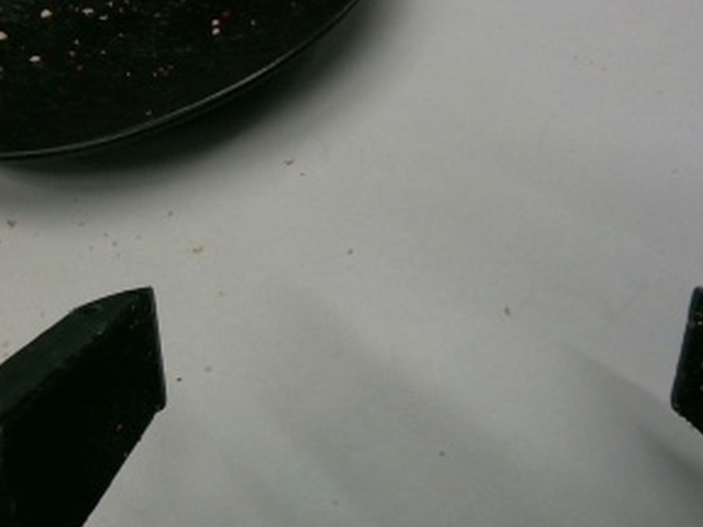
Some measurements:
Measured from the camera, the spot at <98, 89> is 0.19 metres away.
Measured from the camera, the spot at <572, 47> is 0.17 metres away.
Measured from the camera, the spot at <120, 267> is 0.16 metres away.
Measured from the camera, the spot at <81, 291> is 0.15 metres away.
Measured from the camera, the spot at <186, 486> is 0.12 metres away.
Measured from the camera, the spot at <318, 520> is 0.11 metres away.
